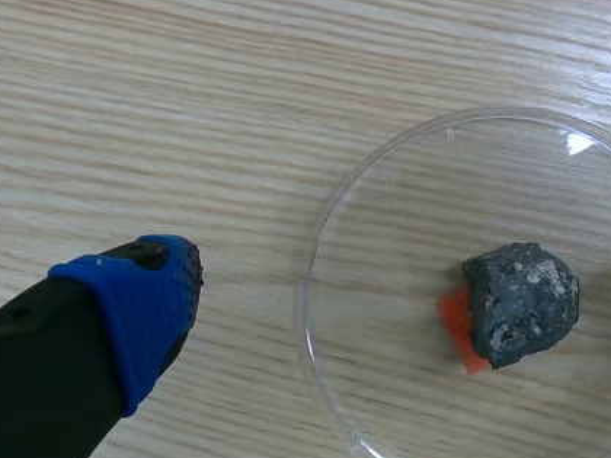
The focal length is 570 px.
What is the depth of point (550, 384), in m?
0.135
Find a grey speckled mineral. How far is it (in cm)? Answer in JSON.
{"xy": [522, 287], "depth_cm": 11.5}
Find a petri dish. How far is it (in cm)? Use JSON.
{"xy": [541, 435], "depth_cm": 13.6}
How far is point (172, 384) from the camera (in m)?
0.141
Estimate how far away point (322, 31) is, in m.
0.132
